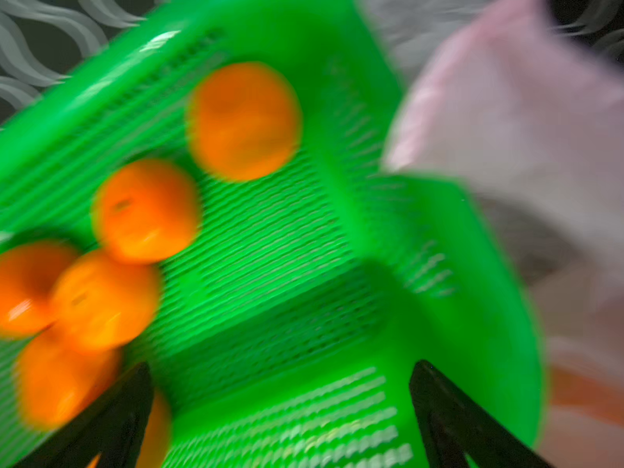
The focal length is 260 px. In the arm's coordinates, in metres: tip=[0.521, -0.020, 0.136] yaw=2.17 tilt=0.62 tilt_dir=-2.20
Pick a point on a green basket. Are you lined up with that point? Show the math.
Green basket: pixel (341, 275)
Where the gripper would land if lowered straight down: (320, 316)
Offset right in the picture: about 0.017 m
Offset up in the picture: about 0.030 m
Picture right, in the arm's axes = (cos(yaw), sin(yaw)) = (cos(2.17), sin(2.17)) = (-0.564, 0.826)
Picture up, in the arm's axes = (-sin(yaw), cos(yaw)) = (-0.826, -0.564)
Move = offset right * picture right + offset up * picture up = 0.017 * (-0.564, 0.826) + 0.030 * (-0.826, -0.564) = (-0.034, -0.003) m
New position = tip + move = (0.521, -0.020) + (-0.034, -0.003) = (0.487, -0.023) m
Distance to move = sqrt((-0.034)^2 + (-0.003)^2) = 0.034 m
Lined up (within 0.02 m)? 0.034 >= 0.02, so no
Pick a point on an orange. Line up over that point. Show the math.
Orange: pixel (242, 112)
Where the gripper would land if lowered straight down: (320, 316)
Offset right in the picture: about -0.037 m
Offset up in the picture: about 0.121 m
Picture right, in the arm's axes = (cos(yaw), sin(yaw)) = (cos(2.17), sin(2.17)) = (-0.564, 0.826)
Picture up, in the arm's axes = (-sin(yaw), cos(yaw)) = (-0.826, -0.564)
Move = offset right * picture right + offset up * picture up = -0.037 * (-0.564, 0.826) + 0.121 * (-0.826, -0.564) = (-0.079, -0.099) m
New position = tip + move = (0.521, -0.020) + (-0.079, -0.099) = (0.442, -0.119) m
Distance to move = sqrt((-0.079)^2 + (-0.099)^2) = 0.127 m
Lined up to begin with (within 0.02 m)? 0.127 >= 0.02, so no
